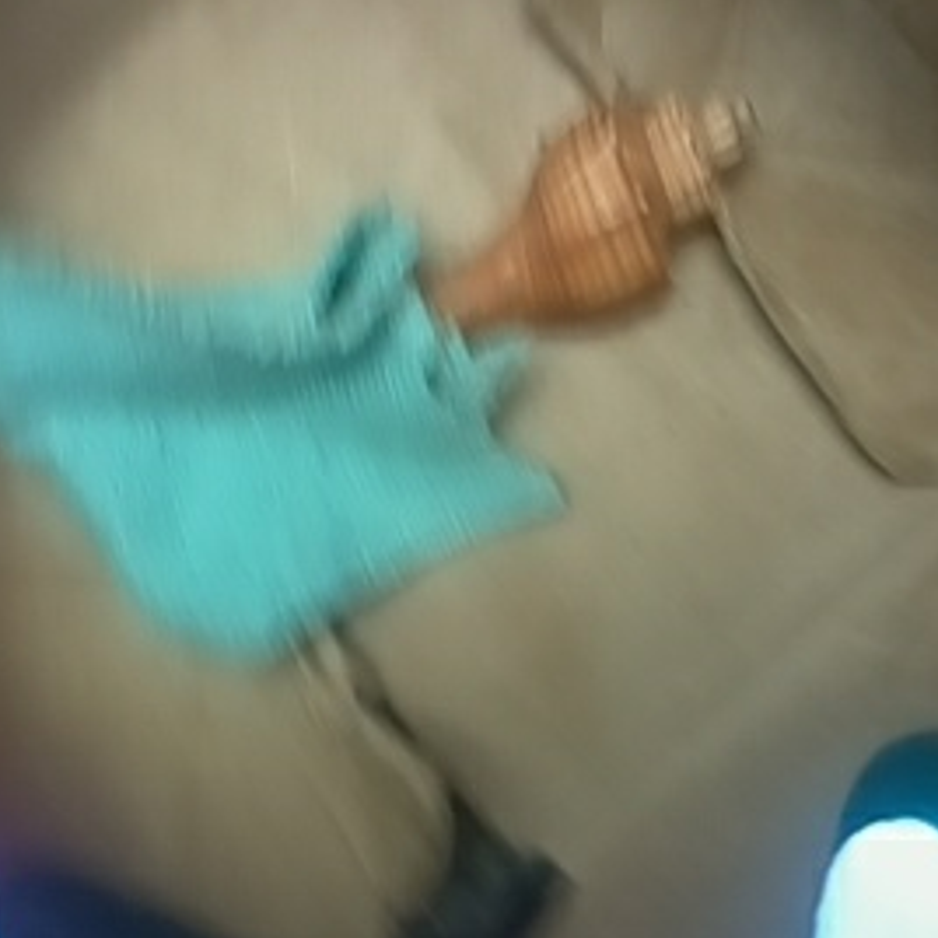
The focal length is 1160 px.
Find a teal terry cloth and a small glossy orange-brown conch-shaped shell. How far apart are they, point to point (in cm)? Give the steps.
Teal terry cloth: pixel (274, 446), depth ≈ 20.6 cm
Small glossy orange-brown conch-shaped shell: pixel (624, 176), depth ≈ 19.2 cm
Difference across the image ≈ 7.4 cm
Depth difference = 20.6 − 19.2 = 1.4 cm
Total distance = √(difference across the image² + depth difference²) = √(7.4² + 1.4²) = 7.5 cm
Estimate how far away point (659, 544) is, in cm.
21.5
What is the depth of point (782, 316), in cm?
20.8
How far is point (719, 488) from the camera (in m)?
0.21
